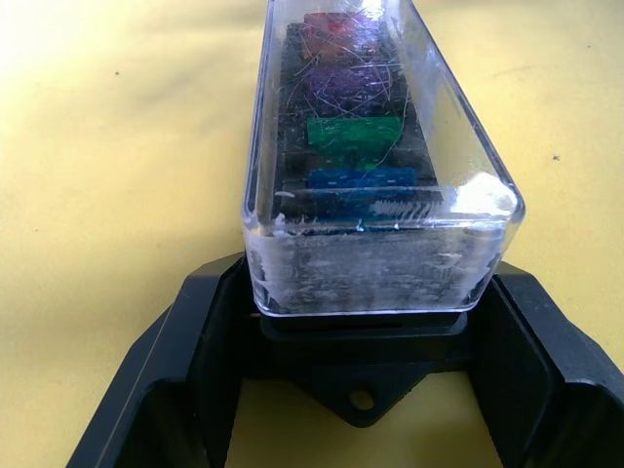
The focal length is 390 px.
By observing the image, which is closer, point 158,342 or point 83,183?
point 158,342

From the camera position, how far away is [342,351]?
7.3 cm

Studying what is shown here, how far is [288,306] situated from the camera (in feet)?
0.215

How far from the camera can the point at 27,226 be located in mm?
121

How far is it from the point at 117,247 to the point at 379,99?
84 millimetres

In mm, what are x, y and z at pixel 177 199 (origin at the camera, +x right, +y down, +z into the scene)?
(-43, -11, 123)

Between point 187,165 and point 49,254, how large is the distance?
0.164ft

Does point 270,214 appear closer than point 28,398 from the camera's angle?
Yes

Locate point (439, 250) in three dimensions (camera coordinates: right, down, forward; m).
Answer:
(0.020, 0.003, 0.061)

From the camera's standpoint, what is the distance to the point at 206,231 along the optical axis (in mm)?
113

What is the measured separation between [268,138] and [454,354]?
59mm

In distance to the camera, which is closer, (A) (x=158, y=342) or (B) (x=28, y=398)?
(A) (x=158, y=342)

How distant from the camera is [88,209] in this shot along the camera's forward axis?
12.2 cm

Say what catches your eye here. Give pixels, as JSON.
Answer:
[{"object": "clear cover", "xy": [375, 127]}]

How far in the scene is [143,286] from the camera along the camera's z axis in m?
0.104

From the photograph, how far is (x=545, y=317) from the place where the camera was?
65 mm

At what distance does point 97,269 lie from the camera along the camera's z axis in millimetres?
108

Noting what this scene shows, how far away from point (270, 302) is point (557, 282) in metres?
0.081
